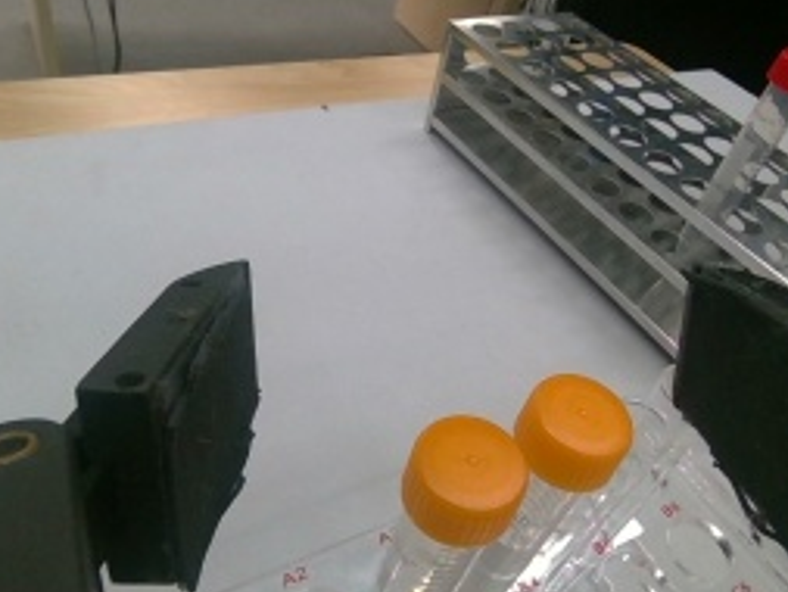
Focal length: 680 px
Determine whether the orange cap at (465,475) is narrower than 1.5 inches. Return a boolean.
True
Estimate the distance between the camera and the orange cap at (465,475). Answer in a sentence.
The distance from the camera to the orange cap at (465,475) is 4.5 inches.
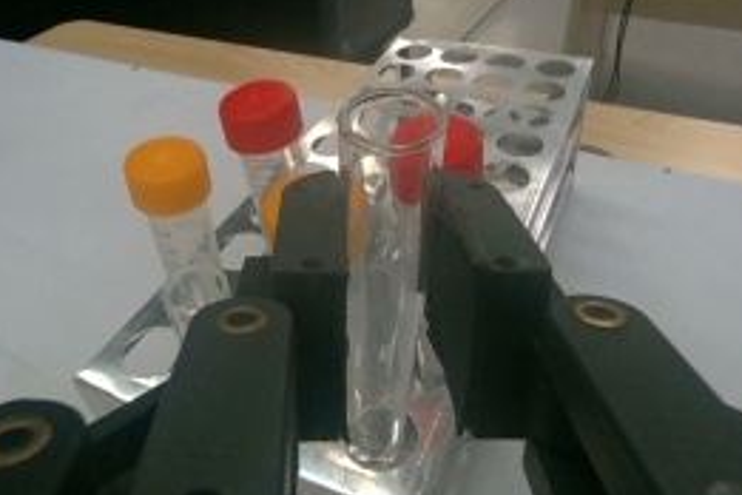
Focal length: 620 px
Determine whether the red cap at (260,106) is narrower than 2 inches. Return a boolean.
True
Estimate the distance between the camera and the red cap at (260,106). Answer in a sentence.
The distance from the camera to the red cap at (260,106) is 6.2 inches.
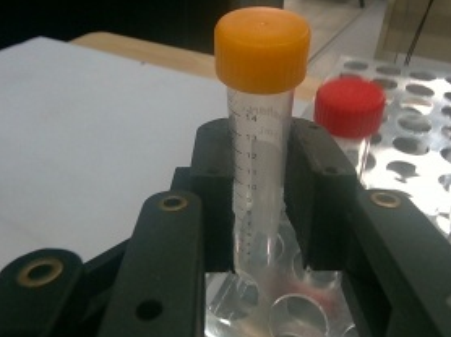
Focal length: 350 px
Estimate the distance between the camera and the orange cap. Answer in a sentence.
The distance from the camera to the orange cap is 2.5 inches.
